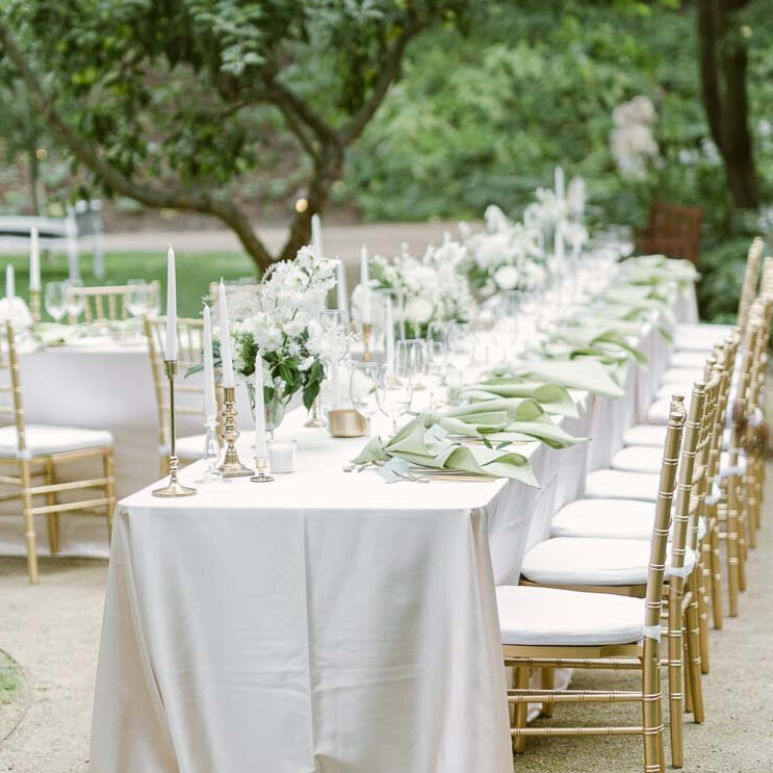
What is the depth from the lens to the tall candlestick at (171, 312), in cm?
396.1
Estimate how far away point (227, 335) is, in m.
4.074
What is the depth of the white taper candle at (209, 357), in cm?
422.3
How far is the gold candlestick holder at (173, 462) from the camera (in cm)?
386.1
